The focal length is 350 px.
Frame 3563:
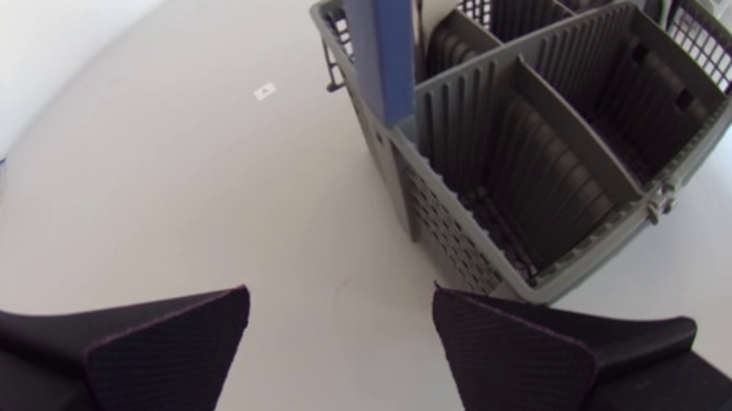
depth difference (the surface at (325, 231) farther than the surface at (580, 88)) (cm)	6.0
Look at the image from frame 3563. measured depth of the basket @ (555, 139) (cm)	12.5
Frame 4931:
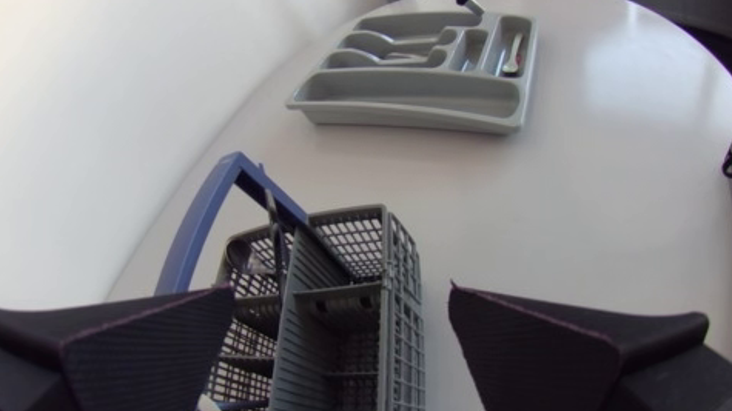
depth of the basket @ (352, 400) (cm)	26.5
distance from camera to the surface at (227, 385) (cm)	24.0
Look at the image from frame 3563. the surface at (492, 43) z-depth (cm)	13.5
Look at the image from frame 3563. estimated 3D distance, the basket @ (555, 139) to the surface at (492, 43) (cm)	4.9
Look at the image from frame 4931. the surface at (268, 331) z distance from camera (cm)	28.0
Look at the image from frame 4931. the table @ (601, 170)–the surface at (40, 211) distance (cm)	82.5
